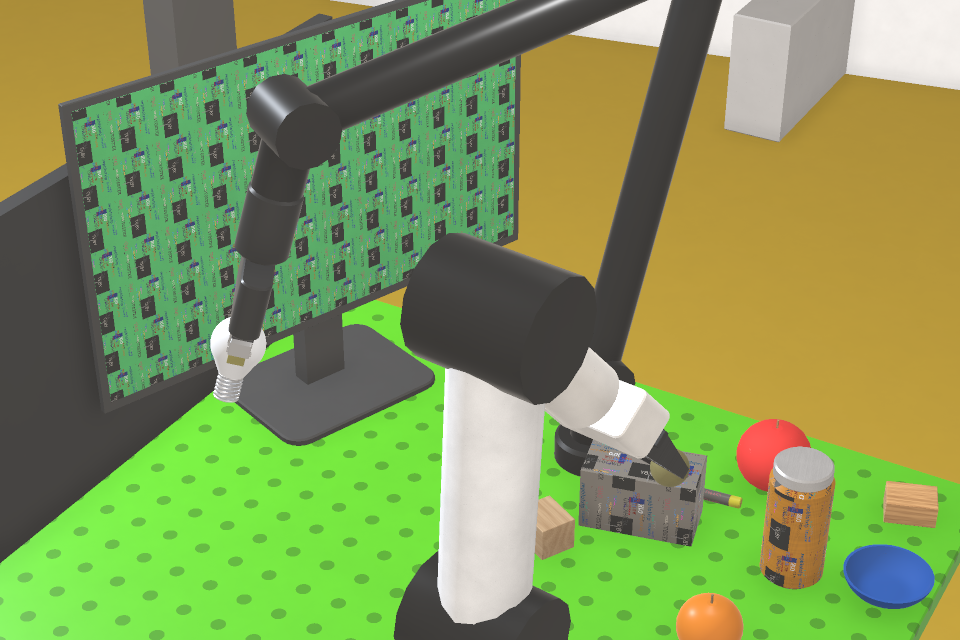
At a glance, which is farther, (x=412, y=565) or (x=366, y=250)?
(x=366, y=250)

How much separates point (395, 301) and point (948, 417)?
1172 mm

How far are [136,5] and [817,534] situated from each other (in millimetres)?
3808

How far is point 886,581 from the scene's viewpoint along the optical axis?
1822 millimetres

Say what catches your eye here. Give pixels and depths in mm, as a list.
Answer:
- block (553, 529): 1842 mm
- box (638, 497): 1860 mm

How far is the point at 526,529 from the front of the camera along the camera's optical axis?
144.7cm

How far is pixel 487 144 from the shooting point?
2.13 m

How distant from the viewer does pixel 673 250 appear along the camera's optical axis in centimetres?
394.3

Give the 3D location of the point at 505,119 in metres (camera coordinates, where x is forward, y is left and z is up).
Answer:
(2.129, -0.031, 0.244)

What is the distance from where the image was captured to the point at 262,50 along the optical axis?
6.056 ft

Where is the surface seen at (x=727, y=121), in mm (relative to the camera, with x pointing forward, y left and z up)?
(4441, -629, 504)

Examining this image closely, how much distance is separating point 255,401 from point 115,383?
0.731ft

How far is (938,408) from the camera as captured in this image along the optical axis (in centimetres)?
342.6

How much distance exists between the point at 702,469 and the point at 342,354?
1.636 ft

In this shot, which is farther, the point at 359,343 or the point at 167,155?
the point at 359,343

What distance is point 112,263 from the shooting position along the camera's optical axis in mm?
1834

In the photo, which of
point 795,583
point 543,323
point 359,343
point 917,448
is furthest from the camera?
point 917,448

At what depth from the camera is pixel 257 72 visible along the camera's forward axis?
1853 mm
